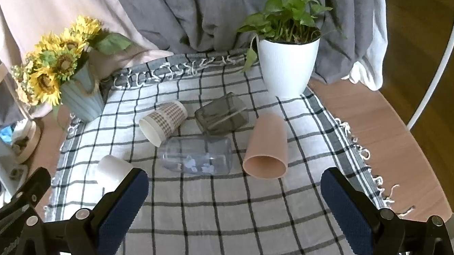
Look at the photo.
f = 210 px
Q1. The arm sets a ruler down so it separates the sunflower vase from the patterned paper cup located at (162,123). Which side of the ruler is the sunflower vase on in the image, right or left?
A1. left

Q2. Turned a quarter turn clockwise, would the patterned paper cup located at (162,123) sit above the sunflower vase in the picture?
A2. no

